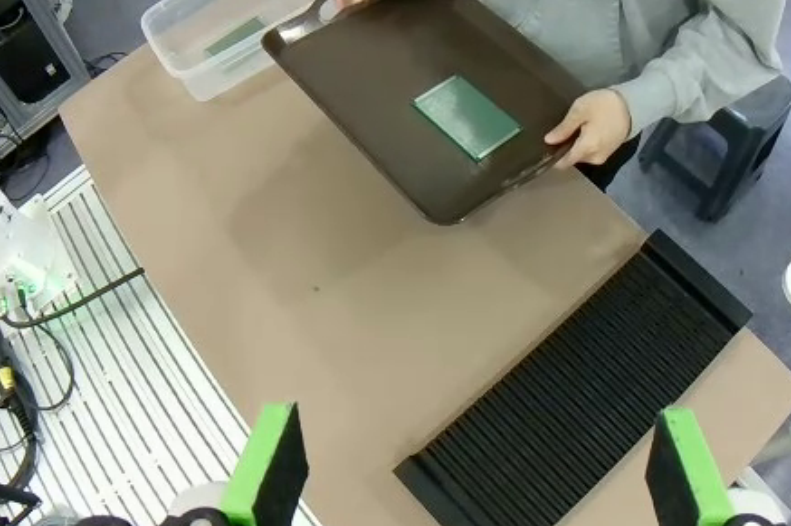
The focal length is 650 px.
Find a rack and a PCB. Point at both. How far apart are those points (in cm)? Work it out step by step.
Rack: at (567, 396), depth ~ 79.1 cm
PCB: at (467, 116), depth ~ 78.7 cm
Gap in the image plane ~ 37.0 cm
Depth gap = 79.1 - 78.7 = 0.4 cm
Total distance = sqrt(gap in the image plane**2 + depth gap**2) = sqrt(37.0**2 + 0.4**2) = 37.0 cm
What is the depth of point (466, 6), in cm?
88.6
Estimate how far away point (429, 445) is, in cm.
76.2
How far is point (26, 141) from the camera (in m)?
2.02
